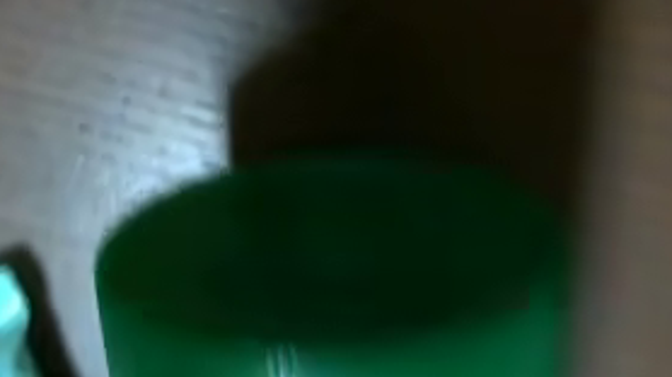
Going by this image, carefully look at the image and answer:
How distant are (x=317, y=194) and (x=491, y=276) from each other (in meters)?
0.032

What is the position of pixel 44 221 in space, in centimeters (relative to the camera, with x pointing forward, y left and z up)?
(15.5, 5.6, -0.7)

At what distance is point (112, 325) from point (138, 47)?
0.058 m

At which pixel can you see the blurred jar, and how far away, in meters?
(325,368), 0.086 meters

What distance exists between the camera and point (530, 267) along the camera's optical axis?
0.334 ft

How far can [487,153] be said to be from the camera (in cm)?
14.0

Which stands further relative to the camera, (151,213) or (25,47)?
(25,47)

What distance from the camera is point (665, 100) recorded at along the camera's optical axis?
0.435ft

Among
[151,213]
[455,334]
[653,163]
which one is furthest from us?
[653,163]

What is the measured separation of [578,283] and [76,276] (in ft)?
0.325

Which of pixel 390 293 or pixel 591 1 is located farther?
pixel 591 1

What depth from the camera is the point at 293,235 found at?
10.9 cm

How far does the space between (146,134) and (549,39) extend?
2.86 inches

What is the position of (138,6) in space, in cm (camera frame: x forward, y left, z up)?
(13.7, 3.3, 3.0)

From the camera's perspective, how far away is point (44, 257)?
158 millimetres

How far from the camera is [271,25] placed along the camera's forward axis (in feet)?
0.446

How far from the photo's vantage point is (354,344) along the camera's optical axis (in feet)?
0.287

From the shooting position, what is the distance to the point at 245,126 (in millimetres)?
143
